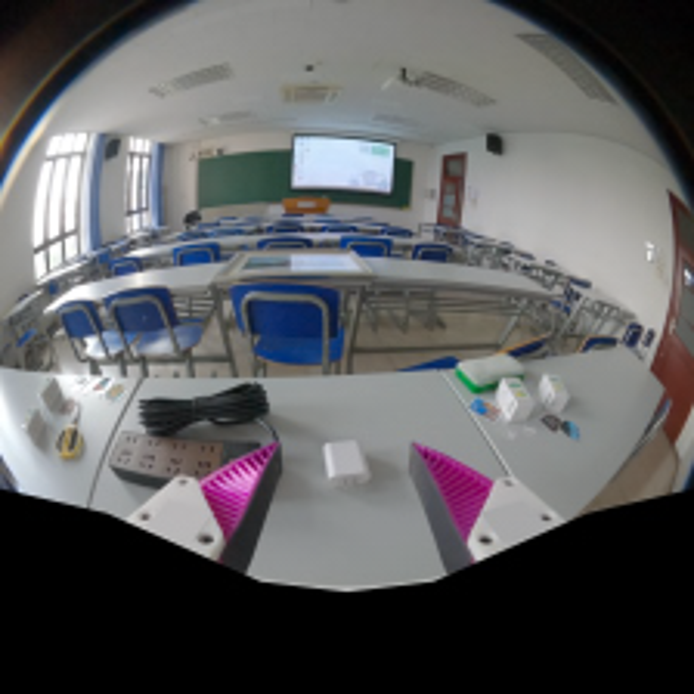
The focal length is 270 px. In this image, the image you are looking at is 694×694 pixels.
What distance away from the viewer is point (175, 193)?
4.986 m

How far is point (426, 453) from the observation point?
131 mm

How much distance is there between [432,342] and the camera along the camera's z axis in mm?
2267

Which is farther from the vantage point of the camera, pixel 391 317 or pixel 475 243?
pixel 475 243

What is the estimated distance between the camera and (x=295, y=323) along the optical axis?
909mm

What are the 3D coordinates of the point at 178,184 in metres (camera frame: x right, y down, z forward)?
(-4.289, -4.094, 4.879)

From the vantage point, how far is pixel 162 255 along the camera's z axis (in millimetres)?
1641

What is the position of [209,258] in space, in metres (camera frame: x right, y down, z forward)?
(-0.985, -0.622, 1.683)

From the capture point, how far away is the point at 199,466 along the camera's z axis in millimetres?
258

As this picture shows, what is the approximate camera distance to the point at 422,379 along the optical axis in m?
0.500

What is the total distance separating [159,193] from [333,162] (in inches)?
175.95

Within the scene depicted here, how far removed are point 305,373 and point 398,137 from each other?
266.54 inches

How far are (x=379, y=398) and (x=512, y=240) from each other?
4.788m

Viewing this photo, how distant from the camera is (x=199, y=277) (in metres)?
0.997

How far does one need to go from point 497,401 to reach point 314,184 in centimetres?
670.9

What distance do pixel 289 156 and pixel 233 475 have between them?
276.36 inches

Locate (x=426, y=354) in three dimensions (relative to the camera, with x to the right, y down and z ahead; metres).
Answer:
(0.623, 0.070, 2.092)

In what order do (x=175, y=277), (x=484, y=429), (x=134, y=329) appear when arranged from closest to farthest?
1. (x=484, y=429)
2. (x=134, y=329)
3. (x=175, y=277)

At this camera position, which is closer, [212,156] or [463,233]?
[463,233]

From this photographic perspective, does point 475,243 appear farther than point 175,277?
Yes

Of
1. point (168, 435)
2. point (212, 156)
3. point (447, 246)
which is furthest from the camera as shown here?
point (212, 156)

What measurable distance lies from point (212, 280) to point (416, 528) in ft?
3.284

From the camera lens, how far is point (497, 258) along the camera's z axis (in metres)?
3.764
